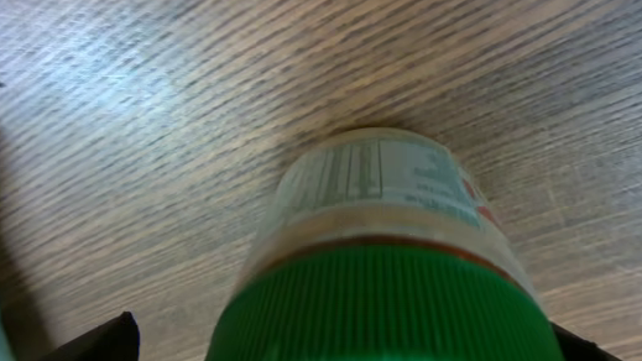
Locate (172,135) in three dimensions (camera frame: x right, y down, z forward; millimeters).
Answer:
(-47, -14, 128)

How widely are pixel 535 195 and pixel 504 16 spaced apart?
5.5 cm

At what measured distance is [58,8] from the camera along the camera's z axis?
11.5cm

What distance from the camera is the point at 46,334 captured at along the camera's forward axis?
178 mm

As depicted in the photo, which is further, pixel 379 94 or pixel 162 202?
pixel 162 202

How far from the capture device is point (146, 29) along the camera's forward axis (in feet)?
0.377

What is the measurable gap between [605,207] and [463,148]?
0.165ft

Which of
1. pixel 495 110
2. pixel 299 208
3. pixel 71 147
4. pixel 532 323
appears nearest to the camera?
pixel 532 323

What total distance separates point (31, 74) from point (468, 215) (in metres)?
0.132

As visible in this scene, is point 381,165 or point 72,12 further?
point 72,12

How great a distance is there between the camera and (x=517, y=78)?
0.359ft

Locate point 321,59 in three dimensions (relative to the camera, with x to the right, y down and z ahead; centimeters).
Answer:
(0.0, -3.4, 11.3)

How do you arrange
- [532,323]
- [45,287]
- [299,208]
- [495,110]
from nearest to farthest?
[532,323] → [299,208] → [495,110] → [45,287]

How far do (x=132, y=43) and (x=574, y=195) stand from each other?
14.1cm

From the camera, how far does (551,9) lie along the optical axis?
0.101m

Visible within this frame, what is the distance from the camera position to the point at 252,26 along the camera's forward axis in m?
0.111

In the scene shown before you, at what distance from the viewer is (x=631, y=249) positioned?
129 mm

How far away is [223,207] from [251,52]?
53mm

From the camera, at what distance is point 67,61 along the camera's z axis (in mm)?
121

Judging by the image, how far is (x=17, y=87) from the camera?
0.416 feet

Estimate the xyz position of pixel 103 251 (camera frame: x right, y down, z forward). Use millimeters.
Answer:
(-83, 27, 153)

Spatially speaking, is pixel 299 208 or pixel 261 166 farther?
pixel 261 166

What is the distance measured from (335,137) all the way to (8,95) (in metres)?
0.104
